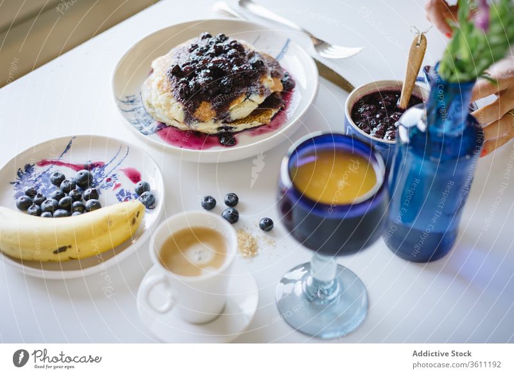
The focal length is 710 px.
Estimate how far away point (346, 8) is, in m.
0.955
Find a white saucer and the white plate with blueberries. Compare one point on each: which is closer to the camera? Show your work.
White saucer: at (211, 329), depth ≈ 62.2 cm
White plate with blueberries: at (214, 89), depth ≈ 76.3 cm
Depths: 62.2 < 76.3
Answer: white saucer
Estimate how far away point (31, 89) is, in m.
0.835
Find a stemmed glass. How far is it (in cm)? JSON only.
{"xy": [329, 239], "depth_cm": 54.0}
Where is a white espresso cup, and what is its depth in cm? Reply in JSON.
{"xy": [191, 288], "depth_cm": 58.6}
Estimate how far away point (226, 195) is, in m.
0.705
